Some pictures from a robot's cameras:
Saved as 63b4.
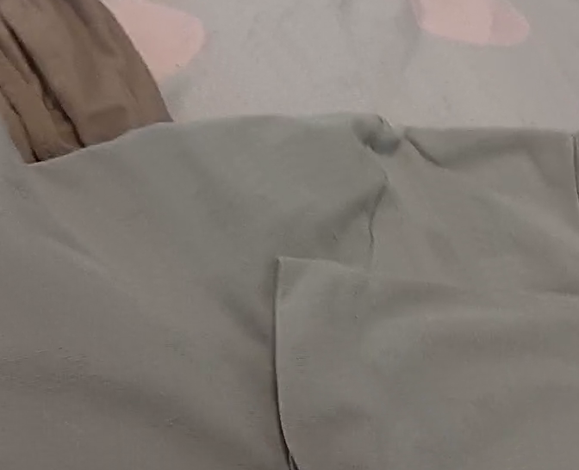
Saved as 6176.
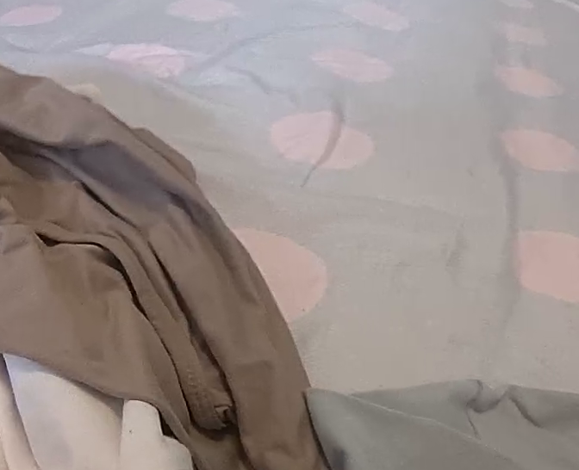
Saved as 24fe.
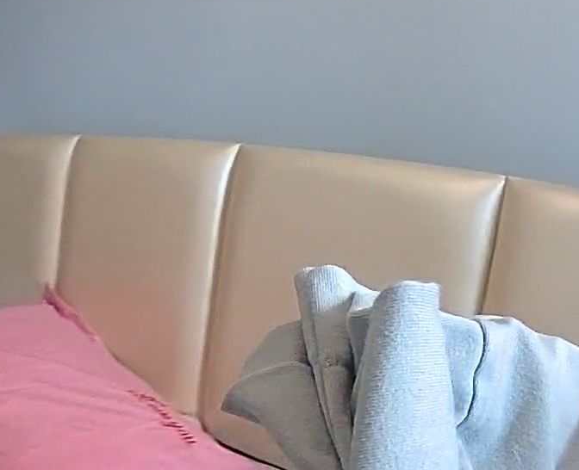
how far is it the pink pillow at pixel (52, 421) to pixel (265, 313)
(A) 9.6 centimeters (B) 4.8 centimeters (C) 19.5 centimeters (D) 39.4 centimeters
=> (D) 39.4 centimeters
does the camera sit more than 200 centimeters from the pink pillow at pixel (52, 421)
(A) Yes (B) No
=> (B) No
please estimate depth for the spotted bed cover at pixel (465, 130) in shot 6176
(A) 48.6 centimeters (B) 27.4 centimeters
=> (A) 48.6 centimeters
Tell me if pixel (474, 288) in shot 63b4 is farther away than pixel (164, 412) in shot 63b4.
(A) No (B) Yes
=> (B) Yes
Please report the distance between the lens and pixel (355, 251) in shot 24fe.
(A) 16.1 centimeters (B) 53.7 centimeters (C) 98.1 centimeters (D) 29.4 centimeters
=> (C) 98.1 centimeters
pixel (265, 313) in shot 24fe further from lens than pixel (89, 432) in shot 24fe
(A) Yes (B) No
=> (A) Yes
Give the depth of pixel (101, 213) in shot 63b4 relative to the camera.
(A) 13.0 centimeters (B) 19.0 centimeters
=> (B) 19.0 centimeters
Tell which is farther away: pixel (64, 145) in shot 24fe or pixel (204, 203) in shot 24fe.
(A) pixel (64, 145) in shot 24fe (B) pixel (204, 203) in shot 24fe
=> (A) pixel (64, 145) in shot 24fe
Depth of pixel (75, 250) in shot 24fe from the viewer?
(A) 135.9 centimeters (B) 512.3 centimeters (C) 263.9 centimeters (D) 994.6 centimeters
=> (A) 135.9 centimeters
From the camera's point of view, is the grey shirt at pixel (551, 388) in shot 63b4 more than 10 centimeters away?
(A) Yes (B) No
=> (A) Yes
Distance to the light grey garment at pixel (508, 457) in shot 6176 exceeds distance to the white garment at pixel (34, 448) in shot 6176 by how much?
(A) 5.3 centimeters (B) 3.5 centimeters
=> (A) 5.3 centimeters
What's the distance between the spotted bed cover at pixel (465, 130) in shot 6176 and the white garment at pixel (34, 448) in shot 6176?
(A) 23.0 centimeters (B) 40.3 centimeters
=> (B) 40.3 centimeters
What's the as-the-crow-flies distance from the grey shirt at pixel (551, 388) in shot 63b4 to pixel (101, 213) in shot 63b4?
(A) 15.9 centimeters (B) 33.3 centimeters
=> (A) 15.9 centimeters
